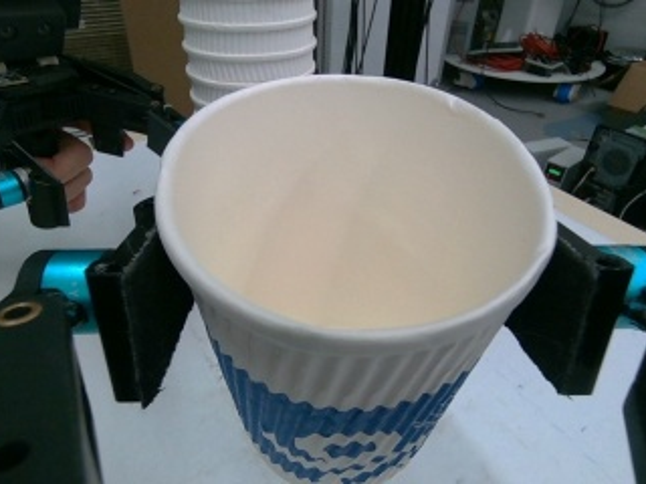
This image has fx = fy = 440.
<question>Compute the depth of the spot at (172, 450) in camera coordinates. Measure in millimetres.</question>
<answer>I'd estimate 238 millimetres.</answer>
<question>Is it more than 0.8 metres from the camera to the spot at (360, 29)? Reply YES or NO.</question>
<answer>YES.</answer>
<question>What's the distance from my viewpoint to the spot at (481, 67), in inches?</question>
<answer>It's about 108.8 inches away.</answer>
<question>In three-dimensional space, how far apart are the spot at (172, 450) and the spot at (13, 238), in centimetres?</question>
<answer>Approximately 27.8 centimetres.</answer>
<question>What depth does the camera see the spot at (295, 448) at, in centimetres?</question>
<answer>The spot at (295, 448) sits about 9.1 centimetres away.</answer>
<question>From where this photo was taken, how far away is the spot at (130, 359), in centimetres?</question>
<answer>Approximately 7.7 centimetres.</answer>
